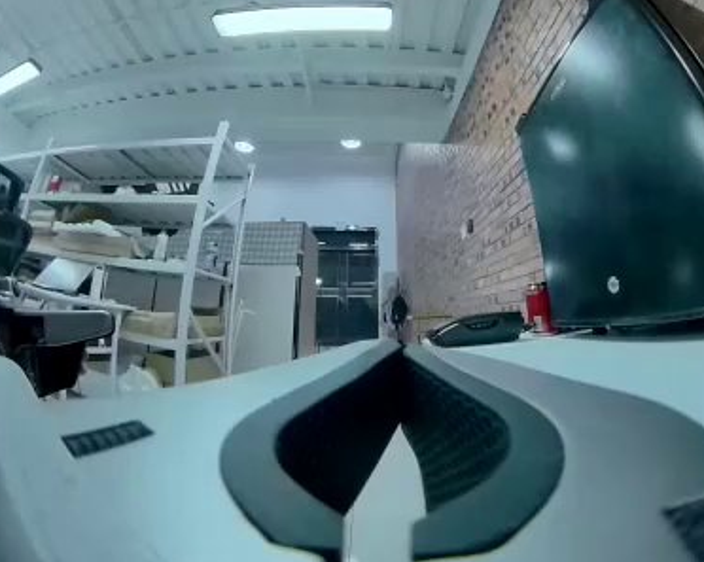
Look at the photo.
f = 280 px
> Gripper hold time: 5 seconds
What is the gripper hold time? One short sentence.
The gripper hold time is 5 seconds.
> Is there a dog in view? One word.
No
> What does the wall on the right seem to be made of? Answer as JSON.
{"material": "brick"}
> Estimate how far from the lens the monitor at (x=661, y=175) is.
About 19 centimetres from the camera.
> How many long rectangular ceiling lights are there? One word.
Two
